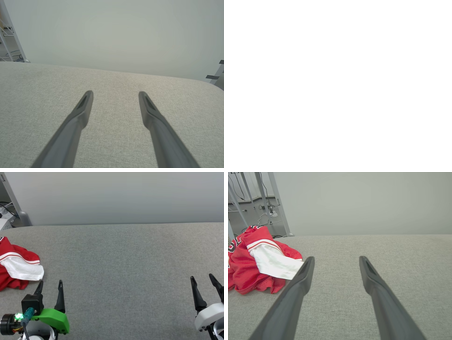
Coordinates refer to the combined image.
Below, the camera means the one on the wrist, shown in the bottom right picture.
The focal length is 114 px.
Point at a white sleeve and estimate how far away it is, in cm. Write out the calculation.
Pixel: (274, 264)
Endpoints: (269, 275), (278, 253)
Size in pixels = √((278 − 269)² + (275 − 253)²) = 24 px
Actual size ≈ 4.7 cm
Distance from the camera = focal length × actual size ÷ size in pixels = 114 × 4.7 ÷ 24 = 22.3 cm
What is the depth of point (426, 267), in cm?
28.3
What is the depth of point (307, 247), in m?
0.389
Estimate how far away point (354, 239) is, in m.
0.423
